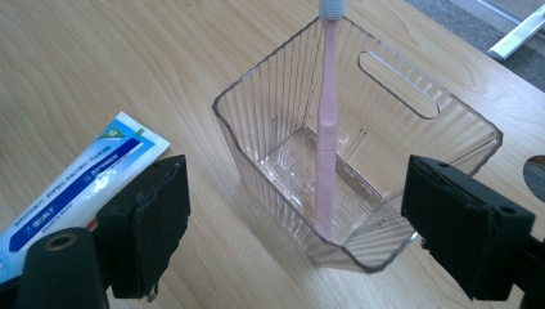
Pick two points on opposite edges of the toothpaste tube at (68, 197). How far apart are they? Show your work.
True size: about 4.1 cm
Opposite edges: (52, 181), (91, 220)
Size in pixels = sqrt((91 - 52)^2 + (220 - 181)^2) = 55 px
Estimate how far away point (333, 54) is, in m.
0.16
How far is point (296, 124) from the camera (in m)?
0.24
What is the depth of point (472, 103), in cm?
27.3
